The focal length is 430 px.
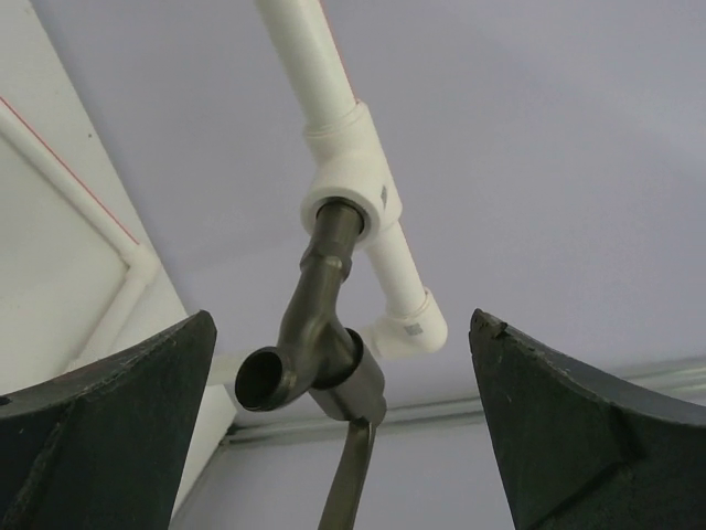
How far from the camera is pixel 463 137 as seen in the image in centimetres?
48.6

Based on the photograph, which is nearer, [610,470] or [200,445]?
[610,470]

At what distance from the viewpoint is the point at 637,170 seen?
0.47 metres

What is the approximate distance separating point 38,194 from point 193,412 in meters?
0.45

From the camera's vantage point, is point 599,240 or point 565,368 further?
point 599,240

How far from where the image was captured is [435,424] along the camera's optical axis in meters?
0.62

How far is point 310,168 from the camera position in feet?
1.76

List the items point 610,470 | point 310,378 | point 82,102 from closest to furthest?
1. point 610,470
2. point 310,378
3. point 82,102

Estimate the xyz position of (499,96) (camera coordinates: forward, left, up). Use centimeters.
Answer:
(46.3, -15.8, 18.5)

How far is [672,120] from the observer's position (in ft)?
1.45

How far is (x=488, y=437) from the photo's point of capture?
580mm

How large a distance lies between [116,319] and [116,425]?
481 mm

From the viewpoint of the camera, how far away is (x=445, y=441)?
59.8 centimetres

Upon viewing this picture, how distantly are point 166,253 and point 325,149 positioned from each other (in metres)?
0.48

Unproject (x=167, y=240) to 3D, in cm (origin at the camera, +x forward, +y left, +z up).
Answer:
(60.7, 26.2, 4.0)

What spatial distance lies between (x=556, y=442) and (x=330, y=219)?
0.13 meters

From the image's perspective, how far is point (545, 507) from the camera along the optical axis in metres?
0.10
